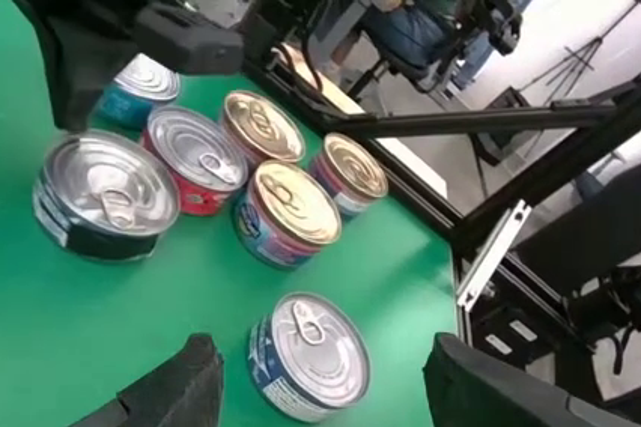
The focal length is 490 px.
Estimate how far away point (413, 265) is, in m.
0.561
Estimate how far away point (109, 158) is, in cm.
31.1
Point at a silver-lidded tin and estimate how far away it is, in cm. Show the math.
Position in the image: (107, 193)
Endpoints: (41, 170), (170, 224)
Apparent size = √((170 - 41)² + (224 - 170)²) = 140 px
Physical size ≈ 8.0 cm
Distance = focal length × physical size / apparent size = 490 × 8.0 / 140 = 28.0 cm
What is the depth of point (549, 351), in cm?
71.3
